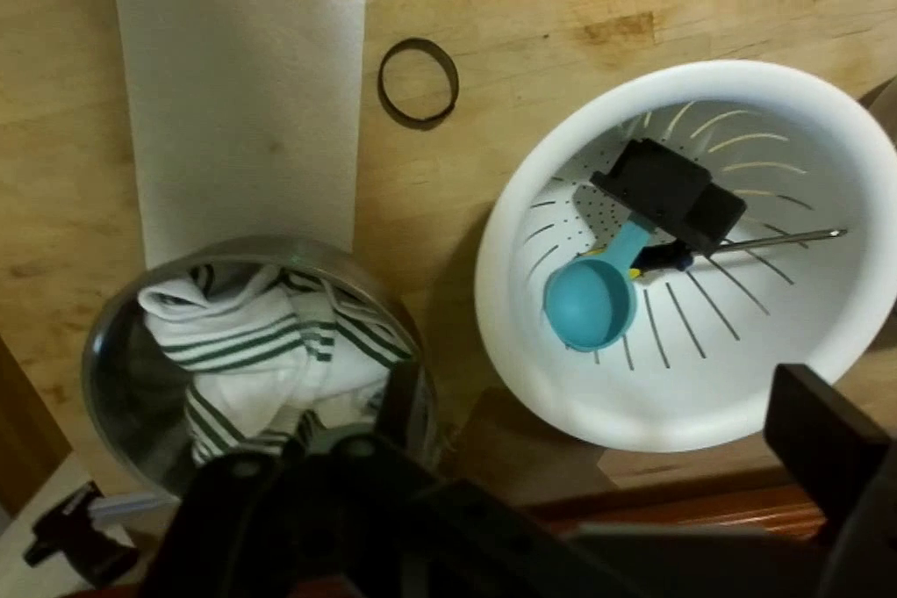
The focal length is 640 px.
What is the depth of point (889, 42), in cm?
47.4
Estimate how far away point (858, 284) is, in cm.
41.6
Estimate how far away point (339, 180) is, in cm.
53.2
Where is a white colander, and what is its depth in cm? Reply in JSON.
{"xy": [780, 304], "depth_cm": 48.3}
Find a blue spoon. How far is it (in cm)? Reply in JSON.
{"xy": [590, 288], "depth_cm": 50.4}
